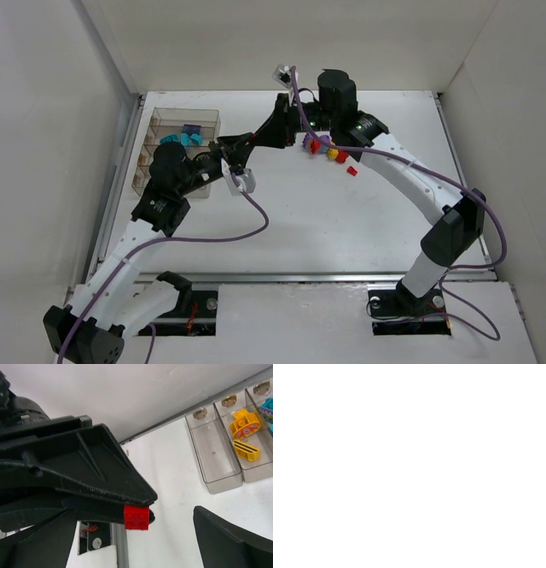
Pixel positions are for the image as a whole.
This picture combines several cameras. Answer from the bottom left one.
From the end effector fingertips to the small red plastic brick seen at (136, 517) it is 1.6 centimeters.
